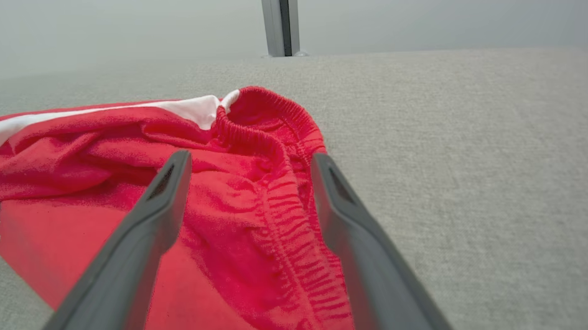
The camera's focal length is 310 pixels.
### What distance is there between point (188,106) and point (505,123), in inches?
About 8.7in apart.

### Is point (42,263) further back in the scene than point (366,135)? True or false?
False.

### Calculate the distance from point (42,263) to point (448,117). [inches]
Somewhere around 10.8in.

